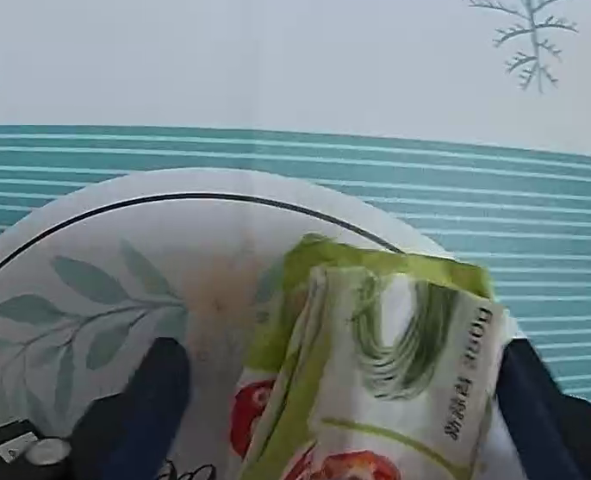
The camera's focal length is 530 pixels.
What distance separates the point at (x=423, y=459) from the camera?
10.6cm
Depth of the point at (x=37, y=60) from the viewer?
13.5cm
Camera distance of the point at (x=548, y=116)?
13.3cm
